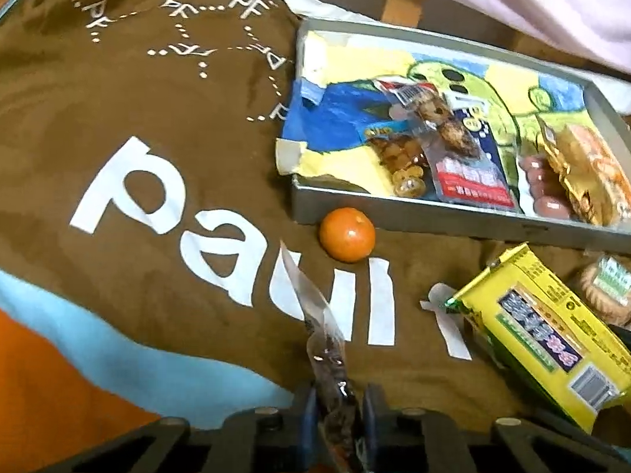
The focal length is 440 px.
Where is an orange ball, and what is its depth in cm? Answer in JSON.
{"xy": [347, 233], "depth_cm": 24.7}
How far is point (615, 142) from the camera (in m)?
0.395
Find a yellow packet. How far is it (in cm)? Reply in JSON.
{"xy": [534, 326], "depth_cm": 19.8}
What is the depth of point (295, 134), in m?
0.267
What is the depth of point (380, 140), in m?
0.323
